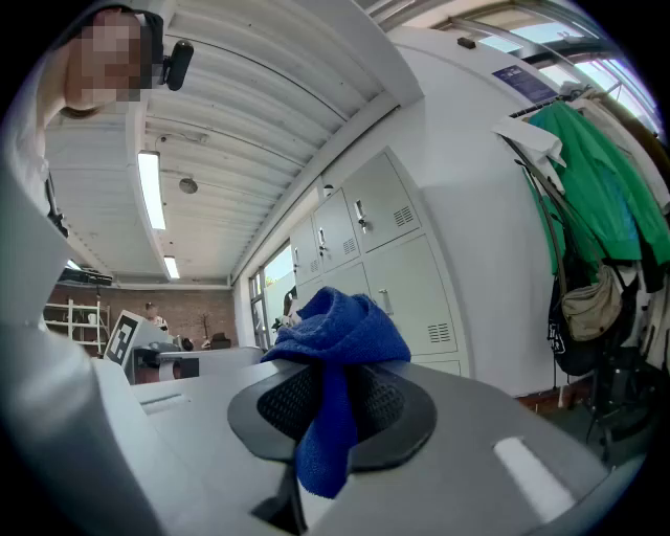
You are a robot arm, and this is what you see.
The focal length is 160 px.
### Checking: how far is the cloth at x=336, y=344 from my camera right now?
~79 millimetres.

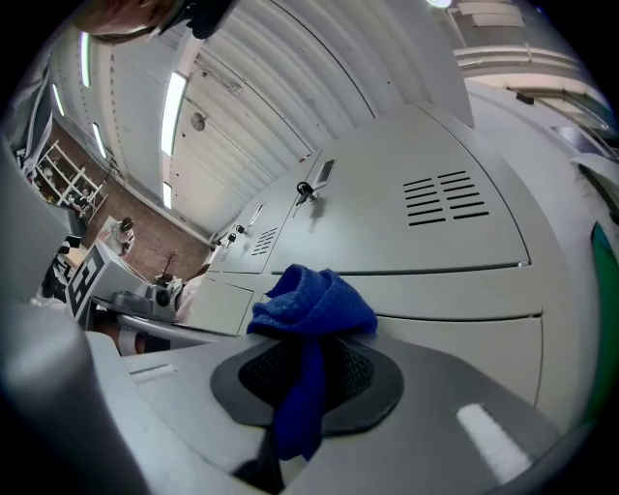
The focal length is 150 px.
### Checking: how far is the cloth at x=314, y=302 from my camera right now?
~82 millimetres.

